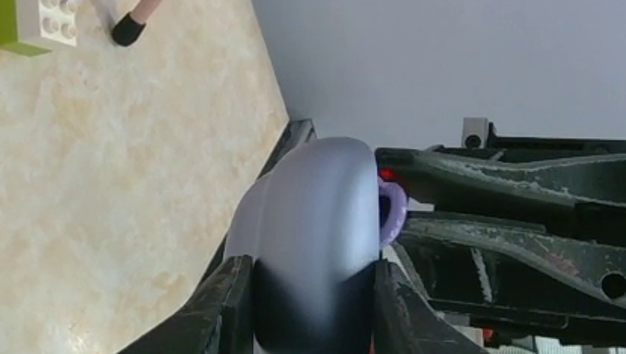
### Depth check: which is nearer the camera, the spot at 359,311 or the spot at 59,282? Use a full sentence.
Comparing the spot at 359,311 with the spot at 59,282, the nearer to the camera is the spot at 359,311.

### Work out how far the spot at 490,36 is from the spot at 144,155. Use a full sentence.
The spot at 490,36 and the spot at 144,155 sit about 0.484 metres from each other.

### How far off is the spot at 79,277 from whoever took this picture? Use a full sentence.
The distance between the lens and the spot at 79,277 is 0.463 metres.

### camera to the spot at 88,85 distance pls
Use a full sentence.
The spot at 88,85 has a depth from the camera of 0.497 metres.

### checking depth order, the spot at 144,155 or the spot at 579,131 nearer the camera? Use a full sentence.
Checking the spot at 144,155 against the spot at 579,131, the one with less depth is the spot at 144,155.

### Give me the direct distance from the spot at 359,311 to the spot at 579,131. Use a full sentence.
The spot at 359,311 and the spot at 579,131 sit about 0.818 metres from each other.

